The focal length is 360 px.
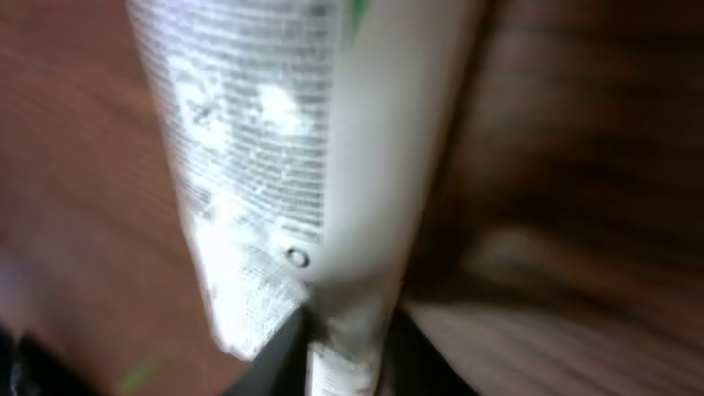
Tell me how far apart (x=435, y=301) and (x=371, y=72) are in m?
0.065

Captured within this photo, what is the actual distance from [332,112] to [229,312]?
3.88 inches

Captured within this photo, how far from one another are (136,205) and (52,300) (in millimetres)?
226

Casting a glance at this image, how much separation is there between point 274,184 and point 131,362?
258 millimetres

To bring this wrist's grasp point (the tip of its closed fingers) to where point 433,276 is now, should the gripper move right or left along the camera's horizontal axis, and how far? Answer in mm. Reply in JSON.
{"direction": "right", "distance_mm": 23}

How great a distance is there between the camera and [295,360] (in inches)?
2.84

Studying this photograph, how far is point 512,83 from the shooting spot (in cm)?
6.7

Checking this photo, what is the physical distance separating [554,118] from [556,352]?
0.192ft

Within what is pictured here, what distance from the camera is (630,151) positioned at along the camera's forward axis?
0.063 metres

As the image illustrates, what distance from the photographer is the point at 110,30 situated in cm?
11.7

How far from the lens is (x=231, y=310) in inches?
5.25

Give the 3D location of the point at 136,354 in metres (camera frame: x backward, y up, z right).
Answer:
(-0.249, -0.112, -0.149)

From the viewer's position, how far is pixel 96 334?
0.277 metres

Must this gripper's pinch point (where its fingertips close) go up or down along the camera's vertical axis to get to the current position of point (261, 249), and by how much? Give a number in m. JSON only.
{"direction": "up", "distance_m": 0.020}

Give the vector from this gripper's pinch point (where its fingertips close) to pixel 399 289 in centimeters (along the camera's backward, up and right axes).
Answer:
(-0.8, 0.8, 1.5)

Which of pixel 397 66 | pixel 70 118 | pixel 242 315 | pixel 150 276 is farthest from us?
pixel 150 276

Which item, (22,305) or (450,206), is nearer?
(450,206)

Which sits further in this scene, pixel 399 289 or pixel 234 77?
pixel 399 289

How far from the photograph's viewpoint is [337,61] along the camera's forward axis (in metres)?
0.068

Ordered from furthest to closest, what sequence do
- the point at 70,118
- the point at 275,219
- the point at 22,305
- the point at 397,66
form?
the point at 22,305 → the point at 70,118 → the point at 275,219 → the point at 397,66

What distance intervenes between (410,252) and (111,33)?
0.392 feet

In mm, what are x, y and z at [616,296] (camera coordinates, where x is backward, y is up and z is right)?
(-75, -21, 57)

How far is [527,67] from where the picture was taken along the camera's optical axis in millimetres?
65

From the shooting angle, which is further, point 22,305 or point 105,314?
point 22,305

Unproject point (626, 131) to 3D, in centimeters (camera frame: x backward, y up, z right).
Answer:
(-6.2, 1.1, 4.9)

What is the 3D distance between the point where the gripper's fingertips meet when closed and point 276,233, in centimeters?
3.1

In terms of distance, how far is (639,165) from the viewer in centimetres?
6.3
